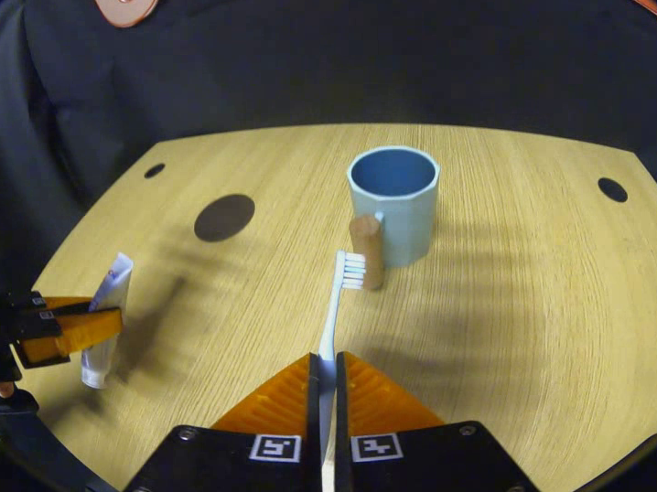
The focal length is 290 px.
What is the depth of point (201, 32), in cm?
37.1
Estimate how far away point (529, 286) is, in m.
0.238
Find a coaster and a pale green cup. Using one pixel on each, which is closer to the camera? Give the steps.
Coaster: pixel (224, 217), depth: about 41.7 cm
Pale green cup: pixel (394, 203), depth: about 21.5 cm
Comparison: 21.5 < 41.7
Closer: pale green cup
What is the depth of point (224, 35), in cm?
37.4
